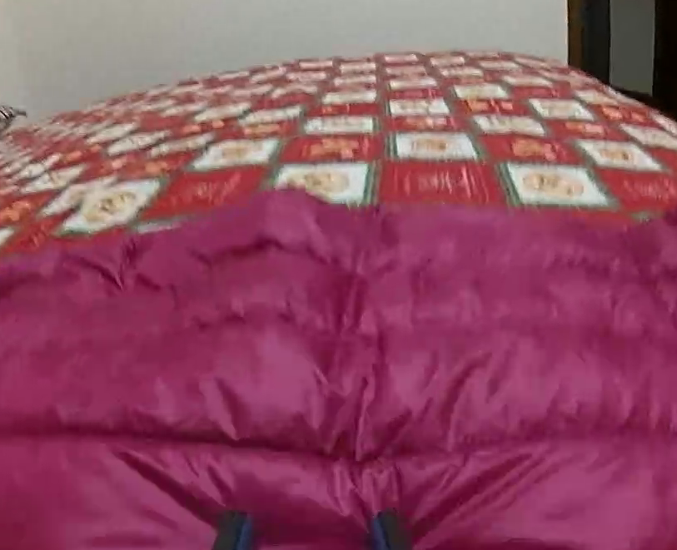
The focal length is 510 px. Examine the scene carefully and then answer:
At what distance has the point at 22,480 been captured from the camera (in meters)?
0.122

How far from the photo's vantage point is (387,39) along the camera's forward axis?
1999mm

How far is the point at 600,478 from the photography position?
115mm

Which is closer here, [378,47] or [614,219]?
[614,219]

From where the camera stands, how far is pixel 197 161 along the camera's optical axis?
505mm

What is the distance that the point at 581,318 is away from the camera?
16.9 centimetres

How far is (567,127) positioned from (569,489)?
538 millimetres

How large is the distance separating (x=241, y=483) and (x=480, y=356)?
7.9cm

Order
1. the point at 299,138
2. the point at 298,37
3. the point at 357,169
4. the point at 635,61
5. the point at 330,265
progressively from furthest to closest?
the point at 635,61, the point at 298,37, the point at 299,138, the point at 357,169, the point at 330,265

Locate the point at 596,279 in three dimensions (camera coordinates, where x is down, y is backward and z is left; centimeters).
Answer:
(-0.3, -18.9, -10.4)

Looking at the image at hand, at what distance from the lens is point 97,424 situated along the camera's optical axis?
140 millimetres

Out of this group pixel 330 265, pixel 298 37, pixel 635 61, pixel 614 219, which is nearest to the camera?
pixel 330 265

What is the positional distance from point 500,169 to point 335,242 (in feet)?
0.891

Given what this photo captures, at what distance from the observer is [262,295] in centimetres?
17.9

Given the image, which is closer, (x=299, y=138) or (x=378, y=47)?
(x=299, y=138)

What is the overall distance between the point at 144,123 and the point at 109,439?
2.501 feet

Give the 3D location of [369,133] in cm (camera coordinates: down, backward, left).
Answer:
(-15.3, -53.5, -3.4)

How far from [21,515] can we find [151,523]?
4.3cm

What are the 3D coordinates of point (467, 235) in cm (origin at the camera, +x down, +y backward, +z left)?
(-1.8, -21.7, -5.5)

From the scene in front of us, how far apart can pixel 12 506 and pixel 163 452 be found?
5.2cm

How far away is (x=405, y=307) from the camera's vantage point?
17.8 centimetres

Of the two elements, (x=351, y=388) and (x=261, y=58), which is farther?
(x=261, y=58)

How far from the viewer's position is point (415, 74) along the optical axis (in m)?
0.891
